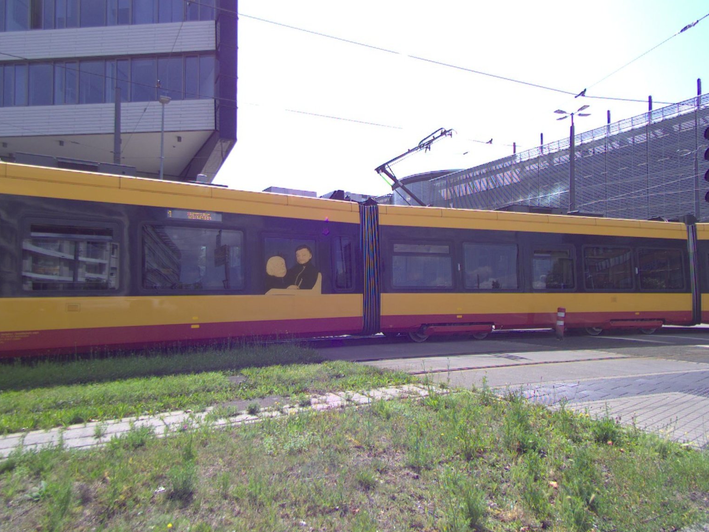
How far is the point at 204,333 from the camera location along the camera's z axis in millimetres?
8655

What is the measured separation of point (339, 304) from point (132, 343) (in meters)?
4.37

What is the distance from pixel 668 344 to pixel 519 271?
5.32 m

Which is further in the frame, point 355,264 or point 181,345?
point 355,264

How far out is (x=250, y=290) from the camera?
9.16 m

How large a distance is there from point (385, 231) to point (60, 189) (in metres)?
6.89

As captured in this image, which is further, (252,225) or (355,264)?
(355,264)

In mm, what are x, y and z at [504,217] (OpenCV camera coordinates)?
(4007, -1251, 12436)

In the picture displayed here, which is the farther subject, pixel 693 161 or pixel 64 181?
pixel 693 161

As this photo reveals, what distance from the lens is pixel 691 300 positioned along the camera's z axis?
14549 mm

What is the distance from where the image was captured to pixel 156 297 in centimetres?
814

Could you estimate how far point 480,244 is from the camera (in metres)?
14.7

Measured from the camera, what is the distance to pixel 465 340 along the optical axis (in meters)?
11.2

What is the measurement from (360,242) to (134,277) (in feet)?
16.7

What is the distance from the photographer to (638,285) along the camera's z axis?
1377cm

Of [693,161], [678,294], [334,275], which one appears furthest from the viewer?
[693,161]

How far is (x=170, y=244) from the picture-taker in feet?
32.7

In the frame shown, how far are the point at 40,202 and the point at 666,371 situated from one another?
10.4 meters

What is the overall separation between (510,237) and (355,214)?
4453 mm

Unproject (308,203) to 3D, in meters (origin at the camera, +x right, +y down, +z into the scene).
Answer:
(-1.03, -1.33, 10.11)

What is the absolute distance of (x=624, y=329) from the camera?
556 inches

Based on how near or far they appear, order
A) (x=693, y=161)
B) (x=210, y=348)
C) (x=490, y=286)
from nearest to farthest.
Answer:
(x=210, y=348)
(x=490, y=286)
(x=693, y=161)

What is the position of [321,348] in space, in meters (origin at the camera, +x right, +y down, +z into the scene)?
(-0.70, 1.68, 9.65)
